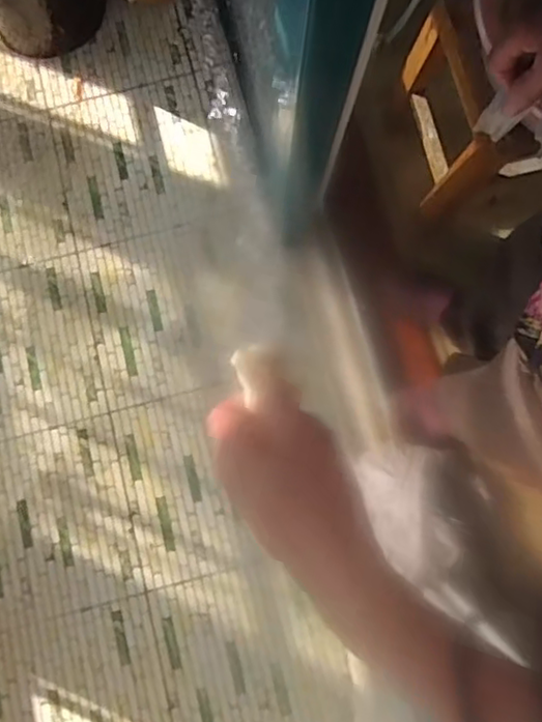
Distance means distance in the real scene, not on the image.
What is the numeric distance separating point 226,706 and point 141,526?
12.17 inches

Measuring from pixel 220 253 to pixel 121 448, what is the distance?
395 millimetres

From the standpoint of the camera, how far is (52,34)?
3.811 feet

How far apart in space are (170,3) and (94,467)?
902 millimetres

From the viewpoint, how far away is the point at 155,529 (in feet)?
4.11

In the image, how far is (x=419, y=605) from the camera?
33.2 cm

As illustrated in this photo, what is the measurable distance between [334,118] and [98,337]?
59.7 centimetres

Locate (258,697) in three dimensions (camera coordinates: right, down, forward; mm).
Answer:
(-25, 528, 1244)

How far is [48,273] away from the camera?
123.8cm

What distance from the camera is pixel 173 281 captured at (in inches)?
49.39

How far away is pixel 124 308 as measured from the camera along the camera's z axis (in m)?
1.24

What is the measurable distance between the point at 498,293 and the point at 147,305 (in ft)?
2.01

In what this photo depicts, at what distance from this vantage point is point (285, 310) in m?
1.29

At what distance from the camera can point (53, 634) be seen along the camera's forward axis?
4.010 ft

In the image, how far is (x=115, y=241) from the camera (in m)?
1.25

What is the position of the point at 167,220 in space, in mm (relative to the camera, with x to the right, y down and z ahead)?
(-201, -277, 1258)

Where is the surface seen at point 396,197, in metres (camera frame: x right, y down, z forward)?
(0.241, -0.324, 1.277)

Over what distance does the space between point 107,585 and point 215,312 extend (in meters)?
0.49
